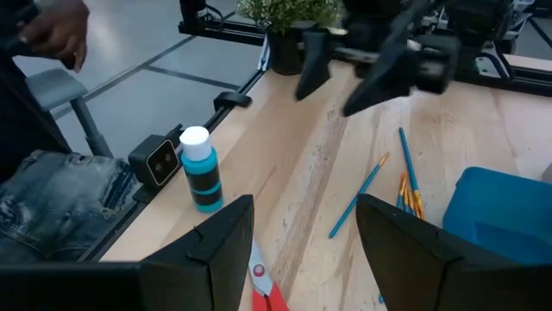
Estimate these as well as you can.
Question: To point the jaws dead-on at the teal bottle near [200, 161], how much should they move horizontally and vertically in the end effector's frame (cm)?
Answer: Move 8.4 centimeters left and 4.3 centimeters down.

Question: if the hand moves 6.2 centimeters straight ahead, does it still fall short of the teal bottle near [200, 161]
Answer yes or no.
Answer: yes

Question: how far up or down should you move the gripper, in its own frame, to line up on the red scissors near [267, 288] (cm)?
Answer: The gripper should go 14.5 centimeters down.

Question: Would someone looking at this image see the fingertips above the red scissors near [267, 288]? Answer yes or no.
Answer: Yes.

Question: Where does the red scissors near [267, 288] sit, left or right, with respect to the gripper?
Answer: Left for the red scissors near [267, 288].

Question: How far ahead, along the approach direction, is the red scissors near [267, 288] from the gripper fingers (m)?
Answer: 0.097 meters forward.

